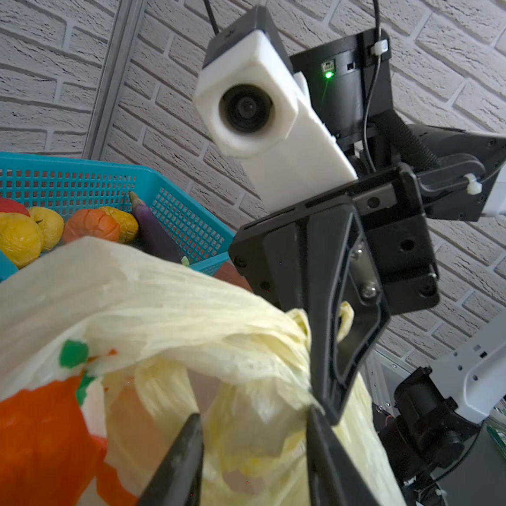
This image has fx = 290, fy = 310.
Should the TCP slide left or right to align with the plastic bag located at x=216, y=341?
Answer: left
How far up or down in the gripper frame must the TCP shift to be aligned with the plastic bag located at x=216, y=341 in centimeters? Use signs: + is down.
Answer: -2.6
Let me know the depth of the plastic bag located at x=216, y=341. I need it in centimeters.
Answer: 9.0
